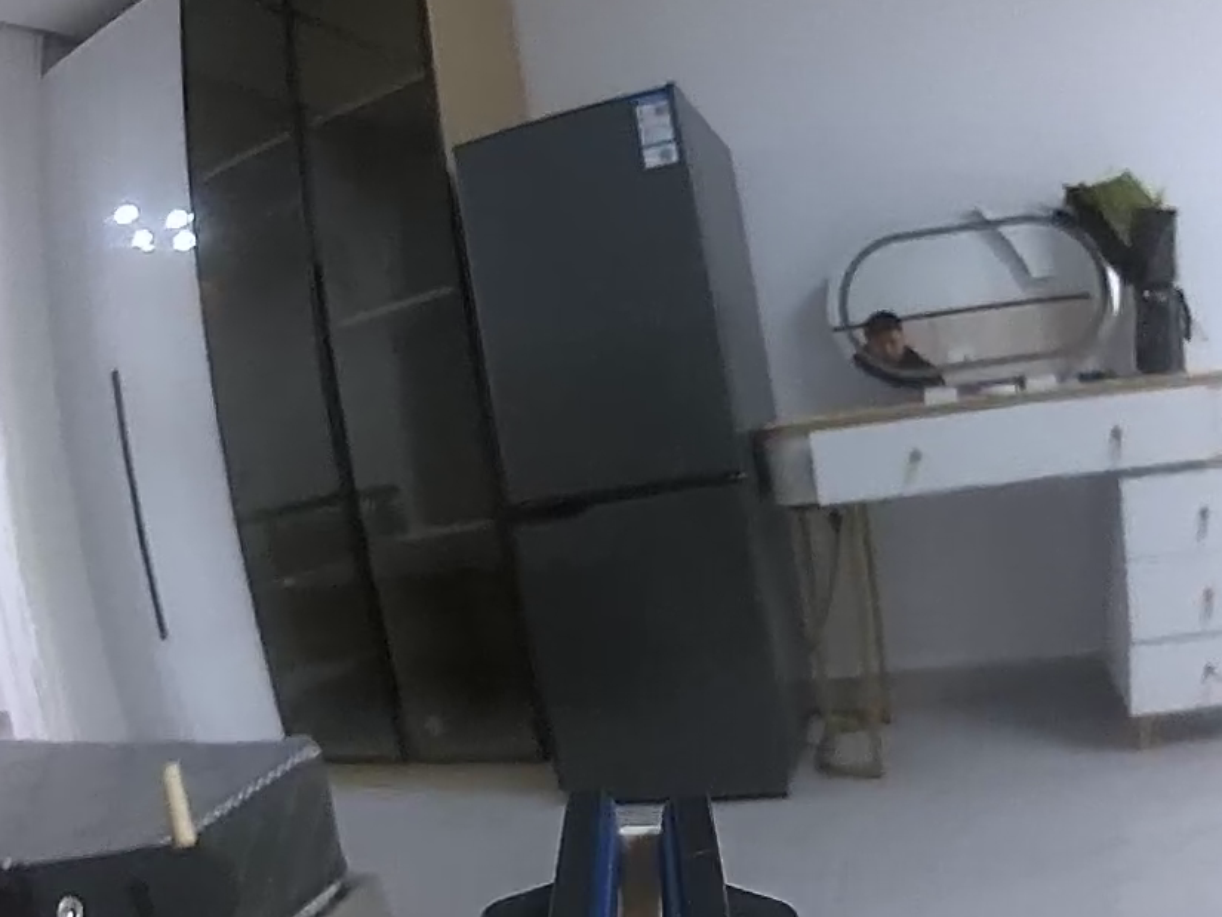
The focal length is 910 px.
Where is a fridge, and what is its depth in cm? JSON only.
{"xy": [603, 240], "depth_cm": 162.5}
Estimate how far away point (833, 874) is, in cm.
144.8
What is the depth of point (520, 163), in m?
1.639
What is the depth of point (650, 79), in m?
2.045
